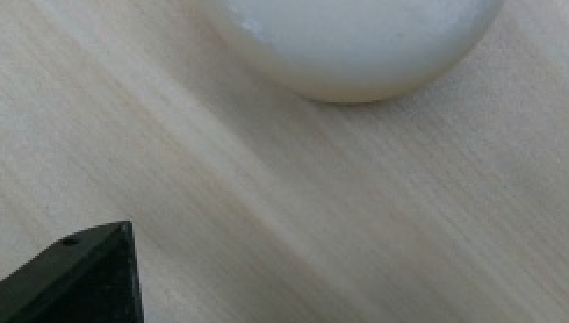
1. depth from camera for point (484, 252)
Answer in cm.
13.2 cm from the camera.
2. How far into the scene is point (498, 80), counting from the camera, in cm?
About 13.1 cm.
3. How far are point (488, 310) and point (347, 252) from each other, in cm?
~4.4 cm
